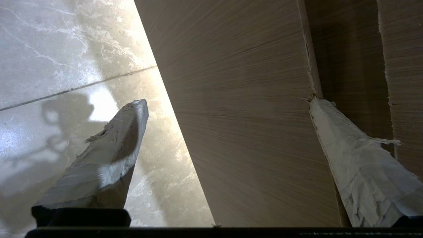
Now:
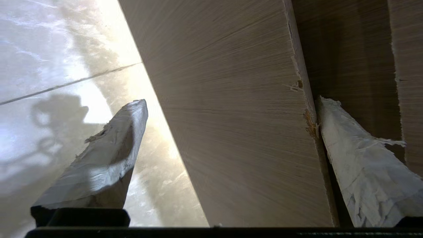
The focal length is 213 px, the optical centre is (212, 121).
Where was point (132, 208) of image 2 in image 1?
[138, 208]
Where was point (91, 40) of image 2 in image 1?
[105, 46]
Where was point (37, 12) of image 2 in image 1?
[57, 18]
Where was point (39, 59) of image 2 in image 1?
[56, 63]
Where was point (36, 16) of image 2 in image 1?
[55, 22]
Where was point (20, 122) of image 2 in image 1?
[36, 122]
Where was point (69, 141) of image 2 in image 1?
[80, 141]
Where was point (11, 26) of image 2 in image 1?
[32, 32]
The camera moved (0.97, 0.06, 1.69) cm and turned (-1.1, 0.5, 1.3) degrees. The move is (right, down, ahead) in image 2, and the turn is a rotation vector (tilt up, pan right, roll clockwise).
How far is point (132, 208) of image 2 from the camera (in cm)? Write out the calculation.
Match in image 1: (138, 208)
Lens distortion: small
Corrected for the turn = (138, 208) rotated by (1.1, -0.5, -1.3) degrees = (138, 205)
Shift in x = 138 - 132 = 6 px, too small to triangulate
Estimated depth ≈ 49.5 cm
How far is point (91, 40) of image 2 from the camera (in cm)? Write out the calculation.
Match in image 1: (105, 46)
Lens distortion: small
Corrected for the turn = (105, 46) rotated by (1.1, -0.5, -1.3) degrees = (100, 44)
Shift in x = 100 - 91 = 9 px, too small to triangulate
Estimated depth ≈ 42.2 cm
